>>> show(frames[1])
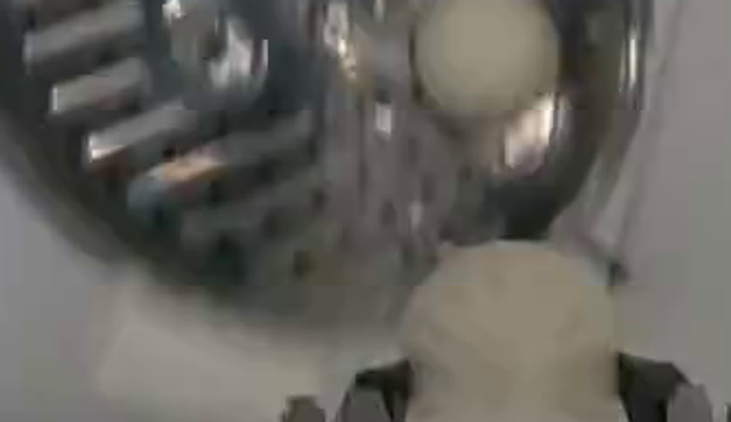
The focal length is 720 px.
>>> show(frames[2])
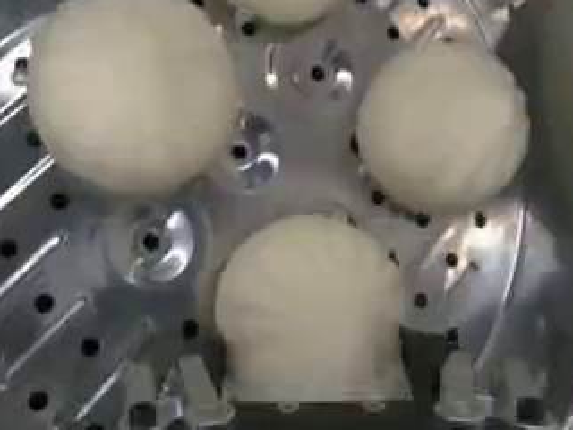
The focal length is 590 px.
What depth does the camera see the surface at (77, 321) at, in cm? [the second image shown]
Around 21.2 centimeters.
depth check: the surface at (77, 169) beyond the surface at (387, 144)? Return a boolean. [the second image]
False
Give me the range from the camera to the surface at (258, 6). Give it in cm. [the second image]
Around 22.8 centimeters.
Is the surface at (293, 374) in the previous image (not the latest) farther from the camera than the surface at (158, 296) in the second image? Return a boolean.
True
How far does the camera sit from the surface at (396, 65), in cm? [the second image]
Around 24.3 centimeters.
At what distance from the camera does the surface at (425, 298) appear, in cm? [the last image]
Around 25.8 centimeters.
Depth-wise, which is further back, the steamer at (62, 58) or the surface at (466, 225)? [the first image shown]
The surface at (466, 225).
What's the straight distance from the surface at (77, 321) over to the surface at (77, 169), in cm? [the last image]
Around 5.7 centimeters.
